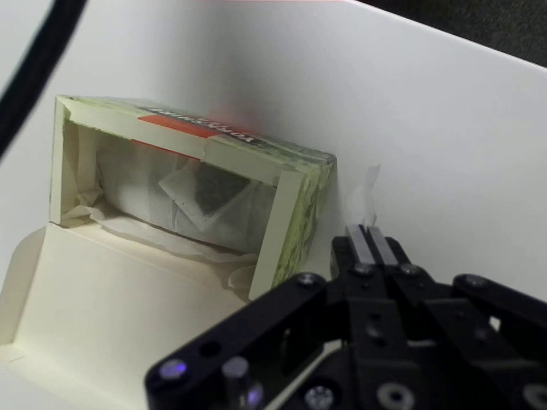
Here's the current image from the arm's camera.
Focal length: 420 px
> Can you tell how far the spot at (x=91, y=39) is from the camera?
The distance between the lens and the spot at (x=91, y=39) is 49.9 centimeters.
> How far into the scene is the spot at (x=322, y=188), counting from the camera?
The spot at (x=322, y=188) lies at roughly 41.0 centimeters from the camera.
> Depth to the spot at (x=520, y=167), please.
The range from the camera to the spot at (x=520, y=167) is 37.7 centimeters.
> Looking at this photo, what's the depth of the spot at (x=510, y=200)?
In camera coordinates, the spot at (x=510, y=200) has a depth of 38.6 centimeters.
> Tell me how far into the scene the spot at (x=95, y=232) sits, measured from the camera.
The distance between the lens and the spot at (x=95, y=232) is 43.4 centimeters.
> Give me the depth of the spot at (x=254, y=326).
Looking through the camera, the spot at (x=254, y=326) is about 10.1 centimeters away.
> Estimate the distance from the camera to the spot at (x=81, y=155).
Relative to the camera, the spot at (x=81, y=155) sits at a depth of 43.4 centimeters.
